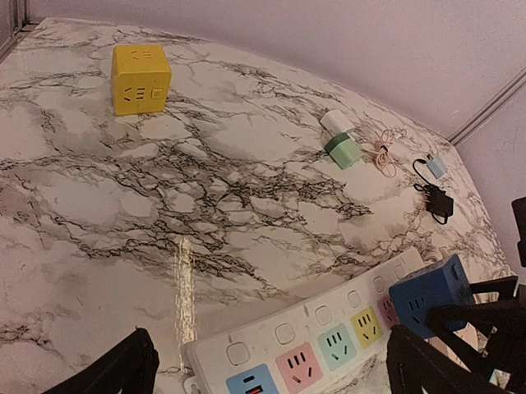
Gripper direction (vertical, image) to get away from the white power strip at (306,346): up.
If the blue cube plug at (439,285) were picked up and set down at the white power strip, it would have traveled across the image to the left.
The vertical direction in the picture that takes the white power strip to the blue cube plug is up.
